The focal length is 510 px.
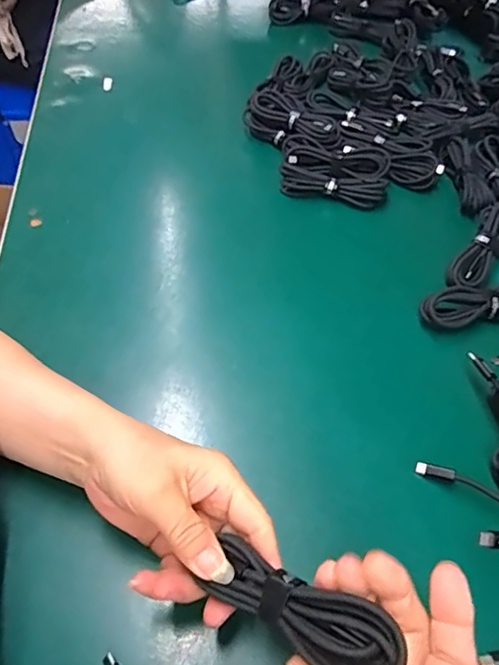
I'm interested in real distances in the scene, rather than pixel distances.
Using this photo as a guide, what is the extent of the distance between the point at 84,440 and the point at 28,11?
903 millimetres

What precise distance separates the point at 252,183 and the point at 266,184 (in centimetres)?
3.2

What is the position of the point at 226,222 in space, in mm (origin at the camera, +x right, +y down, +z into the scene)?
(-51, -234, 1120)

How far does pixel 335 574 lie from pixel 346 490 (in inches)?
29.52

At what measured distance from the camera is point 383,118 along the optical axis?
0.623 m

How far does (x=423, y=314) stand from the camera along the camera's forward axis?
444mm

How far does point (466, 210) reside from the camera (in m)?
0.538

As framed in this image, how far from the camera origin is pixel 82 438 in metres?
0.300

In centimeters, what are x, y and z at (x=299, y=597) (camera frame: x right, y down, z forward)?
(2.3, 12.3, 23.3)

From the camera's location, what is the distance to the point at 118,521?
29.6 cm

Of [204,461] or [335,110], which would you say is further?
[335,110]

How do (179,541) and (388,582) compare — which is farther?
(179,541)

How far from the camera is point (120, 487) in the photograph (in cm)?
26.7

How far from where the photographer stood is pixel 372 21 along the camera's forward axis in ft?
2.540

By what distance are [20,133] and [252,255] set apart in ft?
2.662

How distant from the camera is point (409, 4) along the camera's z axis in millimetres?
786

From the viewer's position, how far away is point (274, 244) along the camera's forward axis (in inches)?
43.68

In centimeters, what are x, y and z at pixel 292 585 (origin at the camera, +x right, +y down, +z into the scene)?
(2.0, 12.0, 23.9)

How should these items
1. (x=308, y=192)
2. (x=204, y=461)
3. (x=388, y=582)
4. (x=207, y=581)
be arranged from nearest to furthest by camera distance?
(x=388, y=582) → (x=207, y=581) → (x=204, y=461) → (x=308, y=192)

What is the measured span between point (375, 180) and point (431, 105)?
0.548 ft

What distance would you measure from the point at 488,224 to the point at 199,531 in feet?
1.302

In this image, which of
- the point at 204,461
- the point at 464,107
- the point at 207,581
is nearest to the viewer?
the point at 207,581
